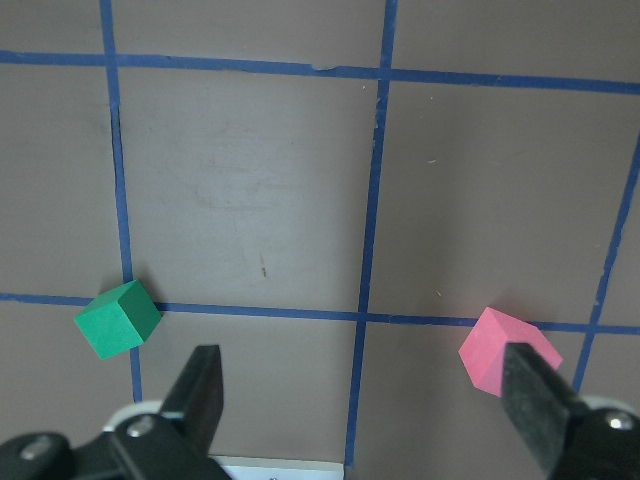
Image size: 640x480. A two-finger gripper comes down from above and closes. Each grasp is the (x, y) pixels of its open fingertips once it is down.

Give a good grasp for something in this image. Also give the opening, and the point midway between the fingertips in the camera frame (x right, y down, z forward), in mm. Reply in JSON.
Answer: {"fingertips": [[96, 279], [145, 350]], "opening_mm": 86, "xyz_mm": [-203, 76, 460]}

